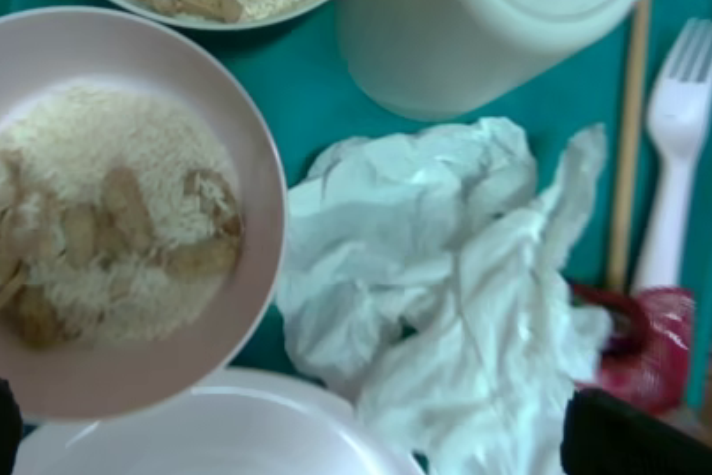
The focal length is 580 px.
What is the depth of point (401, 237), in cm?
20.9
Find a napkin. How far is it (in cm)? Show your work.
Position in the image: (439, 329)
Edge pixels: (285, 321), (608, 321)
Size in pixels = 608 − 285 = 323 px
Real size ≈ 11.5 cm
Depth = focal length × real size / size in pixels = 580 × 11.5 / 323 = 20.7 cm
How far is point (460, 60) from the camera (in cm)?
16.0
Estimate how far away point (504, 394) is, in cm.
17.9
